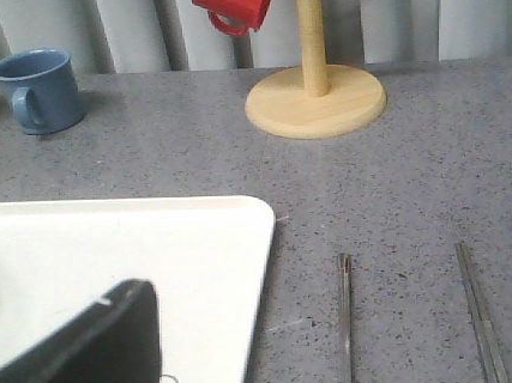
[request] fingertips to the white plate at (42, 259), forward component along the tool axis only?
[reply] 28.8 cm more.
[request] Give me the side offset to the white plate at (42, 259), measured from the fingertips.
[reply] About 22.5 cm left, I think.
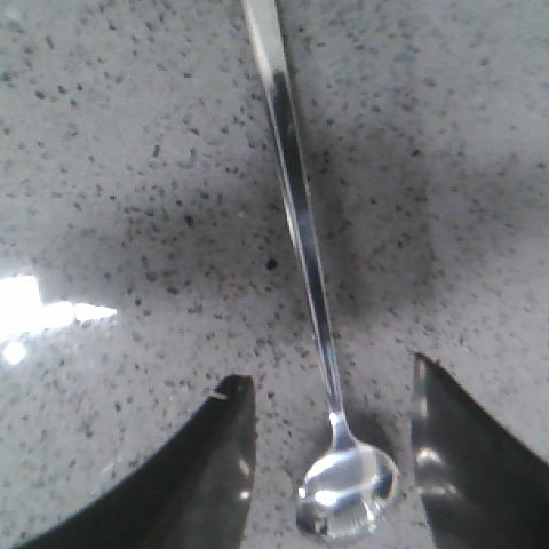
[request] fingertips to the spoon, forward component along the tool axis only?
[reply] 5.4 cm more.
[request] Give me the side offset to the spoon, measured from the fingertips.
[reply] About 0.3 cm right, I think.
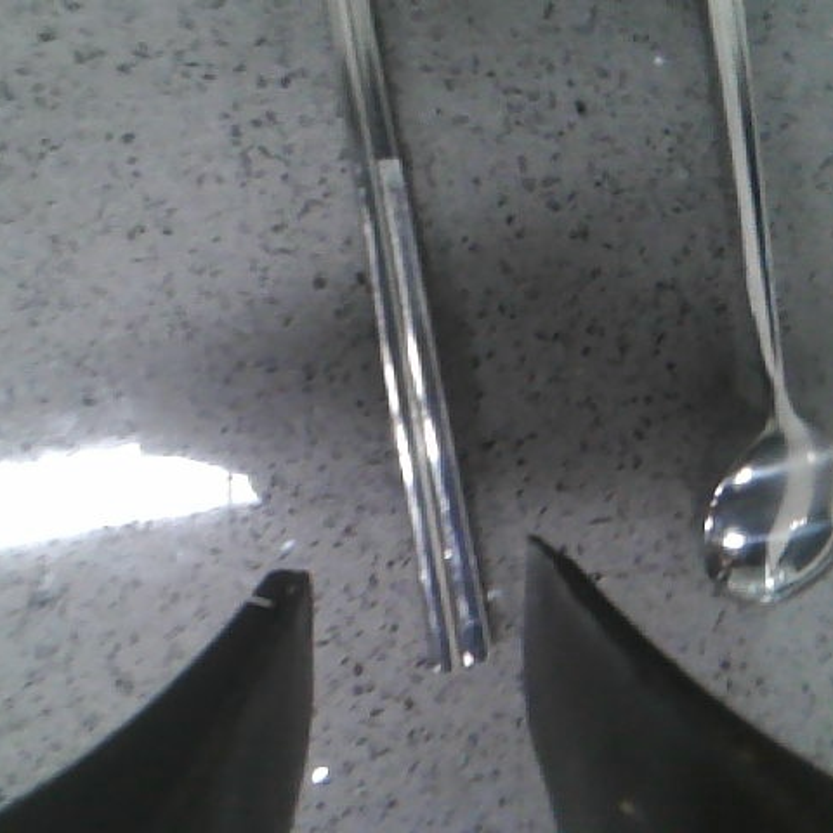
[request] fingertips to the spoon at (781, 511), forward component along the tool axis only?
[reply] 8.1 cm more.
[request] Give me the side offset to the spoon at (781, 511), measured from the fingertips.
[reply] About 8.3 cm right, I think.
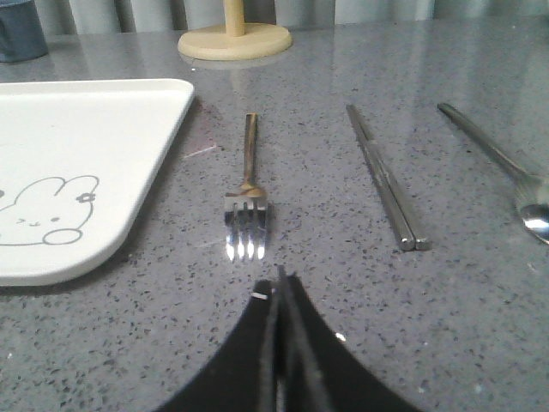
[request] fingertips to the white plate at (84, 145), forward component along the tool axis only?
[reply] 21.7 cm more.
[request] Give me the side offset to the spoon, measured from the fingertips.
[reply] About 14.4 cm right, I think.
